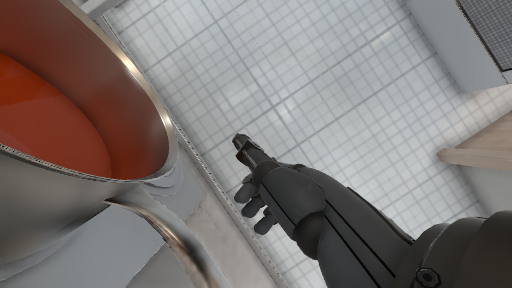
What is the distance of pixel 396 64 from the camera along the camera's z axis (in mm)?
499

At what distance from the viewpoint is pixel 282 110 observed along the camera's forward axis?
1.662 feet

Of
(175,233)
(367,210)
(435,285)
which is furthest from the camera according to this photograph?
(175,233)

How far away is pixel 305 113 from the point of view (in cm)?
50.6

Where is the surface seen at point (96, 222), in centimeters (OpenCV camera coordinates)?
(-14.4, 7.1, 17.9)

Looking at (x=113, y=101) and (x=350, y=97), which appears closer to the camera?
(x=113, y=101)

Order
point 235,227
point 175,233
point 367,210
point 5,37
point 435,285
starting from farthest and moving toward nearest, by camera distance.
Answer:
1. point 235,227
2. point 5,37
3. point 175,233
4. point 367,210
5. point 435,285

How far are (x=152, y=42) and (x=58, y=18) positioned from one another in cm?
39.0

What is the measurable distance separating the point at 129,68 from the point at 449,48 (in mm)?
657

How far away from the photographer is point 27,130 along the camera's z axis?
0.14m

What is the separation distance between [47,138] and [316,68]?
506mm

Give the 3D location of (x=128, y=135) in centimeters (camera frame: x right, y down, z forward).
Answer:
(-13.0, -0.9, 20.2)

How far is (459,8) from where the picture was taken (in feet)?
1.33

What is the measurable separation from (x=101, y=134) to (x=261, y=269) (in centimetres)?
44.7

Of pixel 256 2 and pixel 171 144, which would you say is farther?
pixel 256 2

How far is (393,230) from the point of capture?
2.47 inches

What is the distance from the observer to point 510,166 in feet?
1.17

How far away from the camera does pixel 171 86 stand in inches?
20.03

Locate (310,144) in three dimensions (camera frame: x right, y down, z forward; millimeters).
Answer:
(140, 1, 508)

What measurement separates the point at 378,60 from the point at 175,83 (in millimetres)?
519

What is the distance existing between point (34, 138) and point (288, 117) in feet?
1.45

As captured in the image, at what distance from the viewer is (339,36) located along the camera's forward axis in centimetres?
49.9
